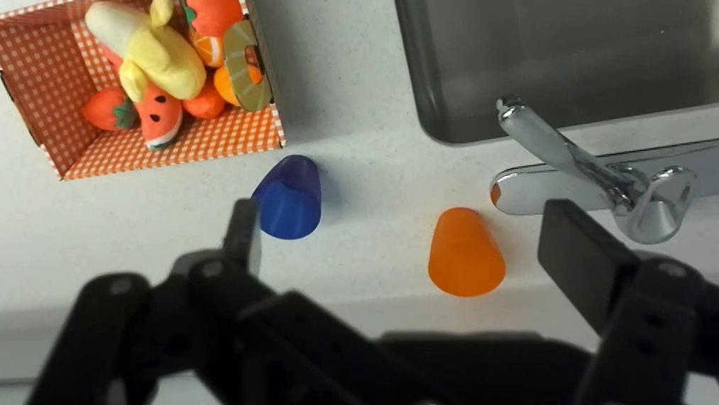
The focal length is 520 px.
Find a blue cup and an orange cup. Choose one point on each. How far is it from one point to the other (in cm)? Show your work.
Blue cup: at (290, 199), depth ≈ 62.5 cm
Orange cup: at (466, 254), depth ≈ 53.8 cm
Difference across the image ≈ 18.8 cm
Depth difference = 62.5 - 53.8 = 8.7 cm
Total distance = sqrt(difference across the image^2 + depth difference^2) = sqrt(18.8^2 + 8.7^2) = 20.7 cm
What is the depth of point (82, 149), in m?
0.591
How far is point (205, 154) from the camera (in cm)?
51.9
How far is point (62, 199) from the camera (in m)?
0.716
